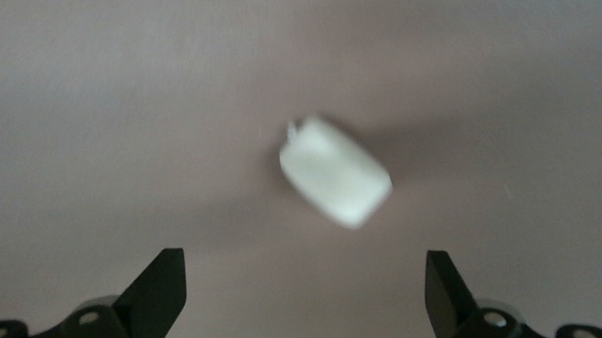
1. Must the jaws be moved left so they line up with the bun near [337, 170]?
no
2. Does the TCP fall short of the bun near [337, 170] after 3 cm along its heading?
yes
3. What is the vertical displacement of the bun near [337, 170] from the gripper axis in the tool frame?
2.7 cm up
